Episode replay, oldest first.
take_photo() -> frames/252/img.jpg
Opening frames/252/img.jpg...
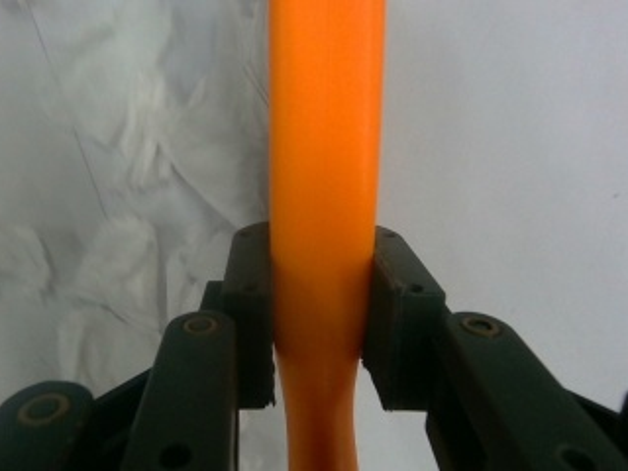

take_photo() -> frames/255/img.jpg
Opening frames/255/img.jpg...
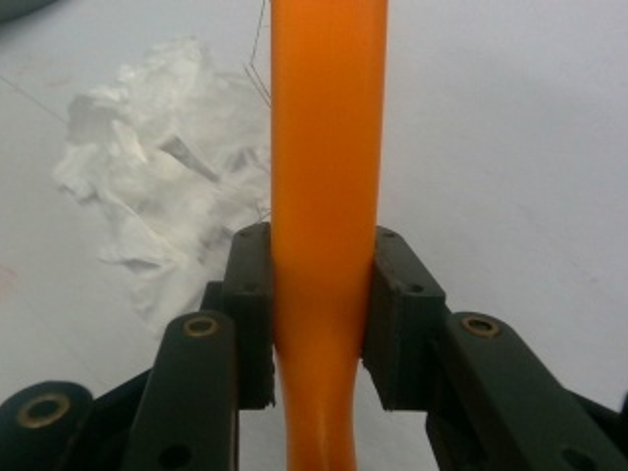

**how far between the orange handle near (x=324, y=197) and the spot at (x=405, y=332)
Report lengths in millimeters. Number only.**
29

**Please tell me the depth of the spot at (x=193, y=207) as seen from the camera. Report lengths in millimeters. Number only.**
216

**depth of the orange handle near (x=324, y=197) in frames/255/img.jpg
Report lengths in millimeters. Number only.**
83

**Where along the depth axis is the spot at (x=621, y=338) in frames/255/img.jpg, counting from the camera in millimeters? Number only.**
175

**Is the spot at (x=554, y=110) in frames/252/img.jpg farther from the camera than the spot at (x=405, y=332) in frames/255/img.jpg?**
Yep.

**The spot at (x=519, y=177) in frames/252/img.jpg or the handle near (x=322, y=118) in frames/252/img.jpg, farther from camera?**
spot at (x=519, y=177) in frames/252/img.jpg

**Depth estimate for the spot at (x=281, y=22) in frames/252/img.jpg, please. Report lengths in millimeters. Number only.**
78

